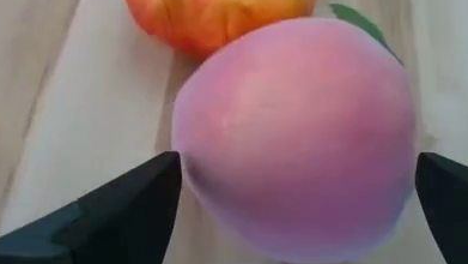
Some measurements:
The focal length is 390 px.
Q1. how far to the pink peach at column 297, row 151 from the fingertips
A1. roughly 1.5 centimetres

